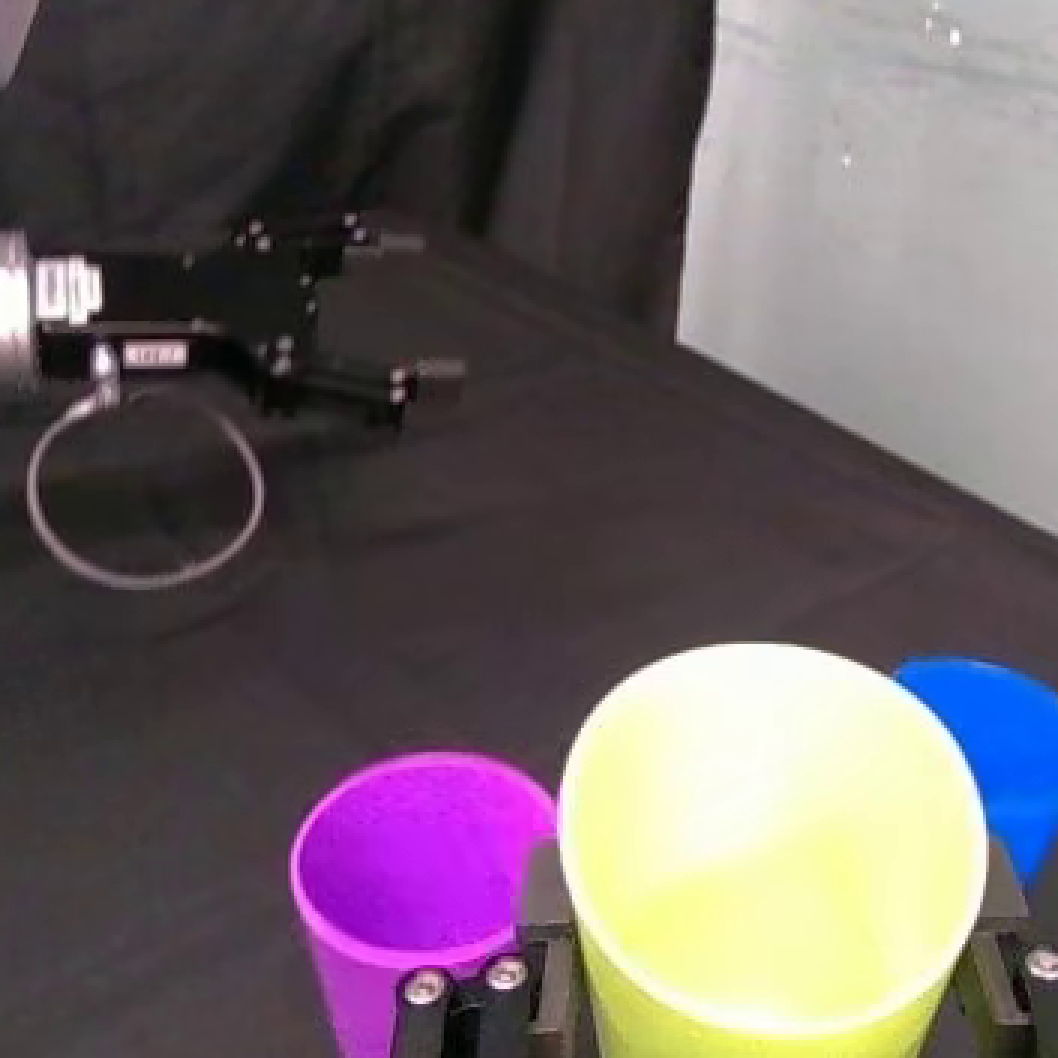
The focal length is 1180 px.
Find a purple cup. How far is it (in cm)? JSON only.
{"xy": [409, 855], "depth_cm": 30.6}
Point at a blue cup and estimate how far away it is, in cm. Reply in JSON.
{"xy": [1026, 744], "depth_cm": 35.4}
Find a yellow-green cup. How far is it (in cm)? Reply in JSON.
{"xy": [774, 846], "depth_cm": 18.6}
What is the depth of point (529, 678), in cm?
46.1
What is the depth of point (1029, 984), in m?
0.15
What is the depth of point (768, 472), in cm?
62.7
